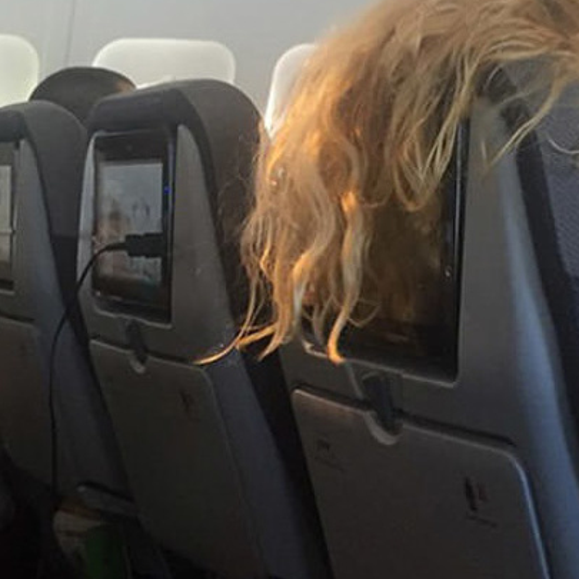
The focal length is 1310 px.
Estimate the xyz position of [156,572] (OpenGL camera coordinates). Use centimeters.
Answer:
(-28, -60, -279)

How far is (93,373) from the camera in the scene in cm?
277

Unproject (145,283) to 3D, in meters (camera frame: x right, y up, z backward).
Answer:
(-0.24, 0.01, -2.19)

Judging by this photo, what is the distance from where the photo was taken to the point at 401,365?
1442 mm

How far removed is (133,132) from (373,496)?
34.3 inches

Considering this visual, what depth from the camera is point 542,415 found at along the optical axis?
1.23 metres

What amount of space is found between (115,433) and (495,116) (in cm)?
156

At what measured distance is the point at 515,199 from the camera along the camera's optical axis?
3.97 ft

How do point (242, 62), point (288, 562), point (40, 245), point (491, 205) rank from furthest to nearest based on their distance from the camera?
point (242, 62) → point (40, 245) → point (288, 562) → point (491, 205)

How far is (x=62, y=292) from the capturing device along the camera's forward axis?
2.72 m

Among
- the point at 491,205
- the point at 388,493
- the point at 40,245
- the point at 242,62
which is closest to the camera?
the point at 491,205

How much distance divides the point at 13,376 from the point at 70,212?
1.53ft

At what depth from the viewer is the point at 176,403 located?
7.08 ft

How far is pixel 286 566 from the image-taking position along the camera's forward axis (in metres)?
2.09

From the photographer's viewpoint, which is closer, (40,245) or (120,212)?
(120,212)

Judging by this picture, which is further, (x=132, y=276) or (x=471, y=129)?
(x=132, y=276)

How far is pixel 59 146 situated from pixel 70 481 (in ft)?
2.37

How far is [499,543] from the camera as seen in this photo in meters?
1.34

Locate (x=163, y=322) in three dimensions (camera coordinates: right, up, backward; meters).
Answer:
(-0.20, -0.05, -2.13)

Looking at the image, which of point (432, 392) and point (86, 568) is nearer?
point (432, 392)

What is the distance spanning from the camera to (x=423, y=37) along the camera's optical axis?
1362mm

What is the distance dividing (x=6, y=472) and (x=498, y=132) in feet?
8.78

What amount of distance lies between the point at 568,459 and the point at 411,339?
256 mm
